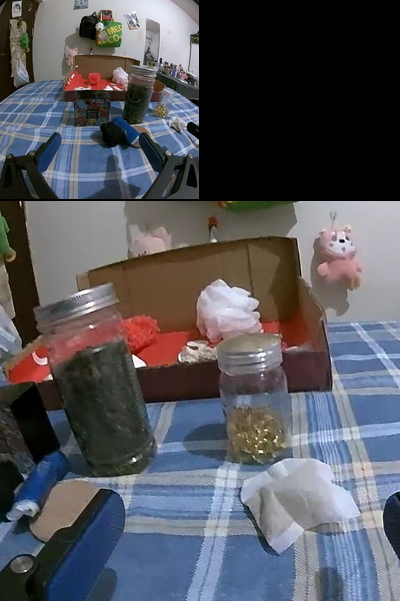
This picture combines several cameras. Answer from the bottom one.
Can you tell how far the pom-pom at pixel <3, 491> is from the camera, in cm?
~19.4 centimeters
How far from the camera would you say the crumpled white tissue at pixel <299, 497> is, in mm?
~158 millimeters
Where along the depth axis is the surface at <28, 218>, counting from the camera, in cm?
~135.3 centimeters
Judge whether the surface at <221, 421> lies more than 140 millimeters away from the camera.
yep
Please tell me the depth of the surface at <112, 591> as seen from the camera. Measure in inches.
~5.6 inches
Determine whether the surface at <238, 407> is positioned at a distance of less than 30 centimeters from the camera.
yep
